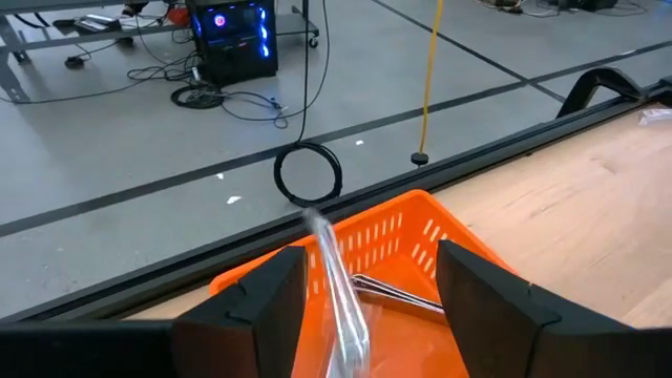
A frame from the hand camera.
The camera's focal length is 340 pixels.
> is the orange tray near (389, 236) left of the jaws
no
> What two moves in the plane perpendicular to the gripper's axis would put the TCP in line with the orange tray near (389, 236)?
0.026 m right / 0.060 m down
